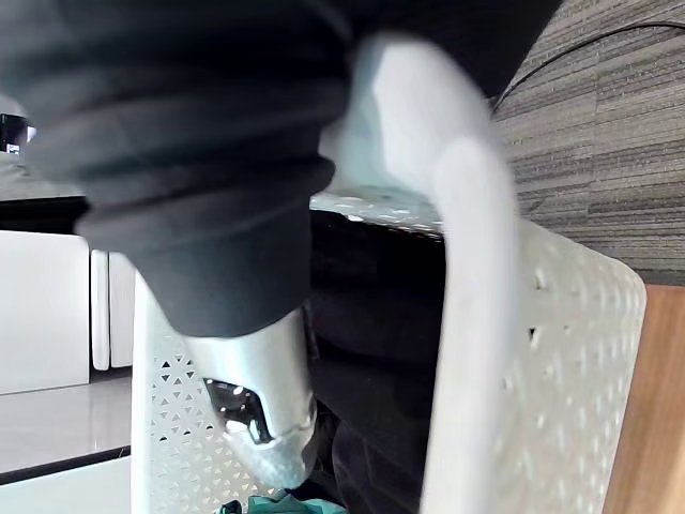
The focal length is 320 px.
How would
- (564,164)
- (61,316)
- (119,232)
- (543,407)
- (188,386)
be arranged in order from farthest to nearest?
(564,164) > (61,316) > (188,386) > (543,407) > (119,232)

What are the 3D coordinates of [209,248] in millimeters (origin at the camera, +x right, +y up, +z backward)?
(-17, 3, -44)

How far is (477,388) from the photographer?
0.054 metres

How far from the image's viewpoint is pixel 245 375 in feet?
0.167

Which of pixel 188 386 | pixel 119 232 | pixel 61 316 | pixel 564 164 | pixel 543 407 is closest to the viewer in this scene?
pixel 119 232

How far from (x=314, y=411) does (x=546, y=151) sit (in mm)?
666

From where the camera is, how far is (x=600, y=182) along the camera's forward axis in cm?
49.7

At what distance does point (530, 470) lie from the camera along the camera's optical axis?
0.082m

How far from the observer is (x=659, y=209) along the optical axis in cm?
43.9

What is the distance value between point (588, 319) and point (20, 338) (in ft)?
1.838

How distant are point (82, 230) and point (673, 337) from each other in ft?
0.545

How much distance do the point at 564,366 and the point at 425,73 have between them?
0.083m

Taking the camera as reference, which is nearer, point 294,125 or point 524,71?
point 294,125

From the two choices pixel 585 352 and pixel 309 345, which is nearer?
pixel 309 345

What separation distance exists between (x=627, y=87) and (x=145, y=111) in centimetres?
68.3

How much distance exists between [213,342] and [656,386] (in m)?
0.148

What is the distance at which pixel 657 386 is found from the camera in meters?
0.110

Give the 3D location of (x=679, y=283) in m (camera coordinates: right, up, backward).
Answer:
(0.457, -0.018, -0.419)

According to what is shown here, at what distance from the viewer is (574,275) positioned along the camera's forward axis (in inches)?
3.47

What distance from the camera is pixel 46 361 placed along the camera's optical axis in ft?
1.353

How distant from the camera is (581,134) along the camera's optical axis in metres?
0.520

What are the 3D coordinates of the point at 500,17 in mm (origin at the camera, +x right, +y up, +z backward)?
(26, 40, -51)
